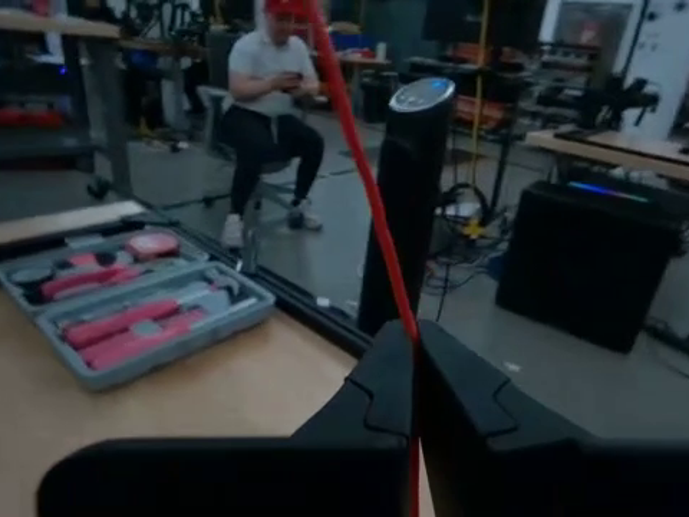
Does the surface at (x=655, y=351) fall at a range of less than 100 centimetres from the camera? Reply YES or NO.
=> NO
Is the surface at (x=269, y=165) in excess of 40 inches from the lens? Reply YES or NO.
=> YES
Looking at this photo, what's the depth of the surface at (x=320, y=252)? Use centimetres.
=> 249.5 centimetres
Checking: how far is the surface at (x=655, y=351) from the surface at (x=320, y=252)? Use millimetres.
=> 1624 millimetres
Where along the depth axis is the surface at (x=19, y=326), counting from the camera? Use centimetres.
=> 47.7 centimetres
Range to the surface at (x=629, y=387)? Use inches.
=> 66.2 inches
